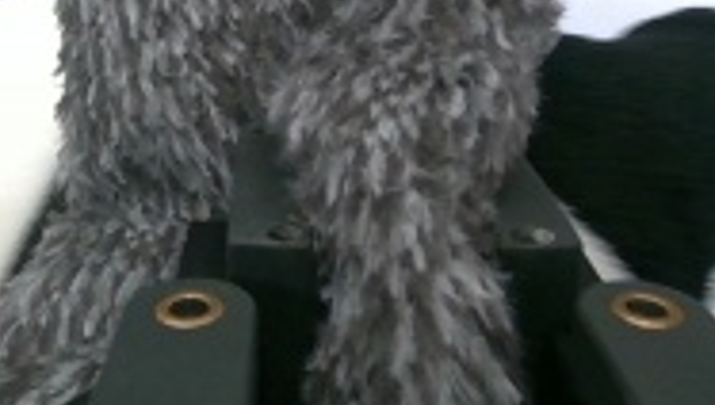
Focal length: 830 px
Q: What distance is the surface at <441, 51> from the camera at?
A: 8.2 centimetres
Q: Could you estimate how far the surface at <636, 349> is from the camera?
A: 7.1 centimetres
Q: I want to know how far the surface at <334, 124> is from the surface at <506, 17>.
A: 2.1 centimetres
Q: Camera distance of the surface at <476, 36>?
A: 8.3 centimetres
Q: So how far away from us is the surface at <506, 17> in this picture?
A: 8.5 centimetres
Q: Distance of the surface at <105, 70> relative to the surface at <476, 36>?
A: 4.8 centimetres
